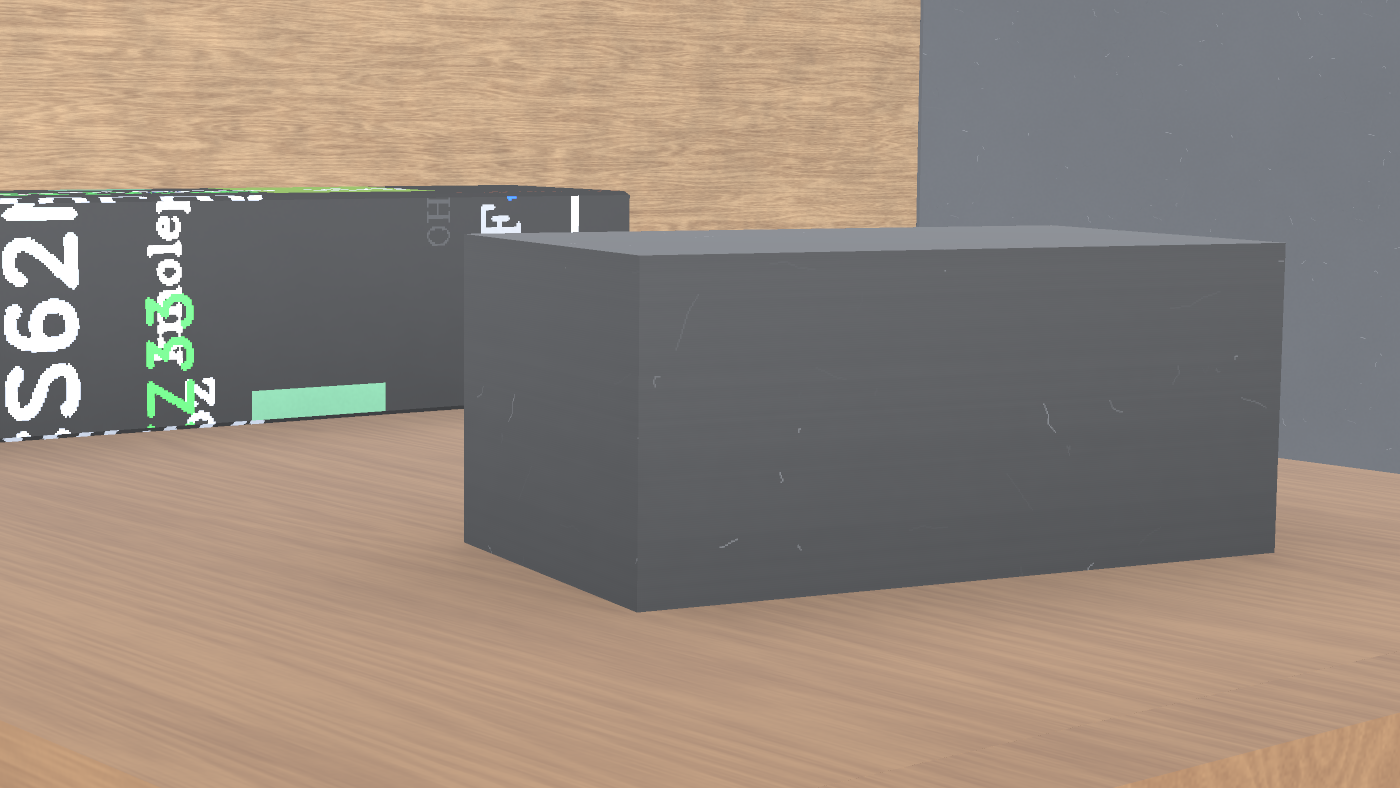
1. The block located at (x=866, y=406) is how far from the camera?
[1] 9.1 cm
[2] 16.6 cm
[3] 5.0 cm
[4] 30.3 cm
[4] 30.3 cm
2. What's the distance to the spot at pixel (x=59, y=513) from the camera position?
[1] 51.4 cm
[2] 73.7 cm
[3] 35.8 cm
[3] 35.8 cm
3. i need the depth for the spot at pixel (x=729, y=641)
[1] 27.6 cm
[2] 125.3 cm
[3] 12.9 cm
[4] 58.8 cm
[1] 27.6 cm
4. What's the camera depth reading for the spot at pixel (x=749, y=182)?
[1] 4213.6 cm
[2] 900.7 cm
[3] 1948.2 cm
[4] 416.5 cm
[4] 416.5 cm
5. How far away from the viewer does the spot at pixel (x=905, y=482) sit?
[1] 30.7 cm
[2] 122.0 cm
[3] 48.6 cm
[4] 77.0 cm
[1] 30.7 cm
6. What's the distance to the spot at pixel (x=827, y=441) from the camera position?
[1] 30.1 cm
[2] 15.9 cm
[1] 30.1 cm
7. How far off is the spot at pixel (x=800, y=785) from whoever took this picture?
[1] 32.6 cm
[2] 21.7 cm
[2] 21.7 cm
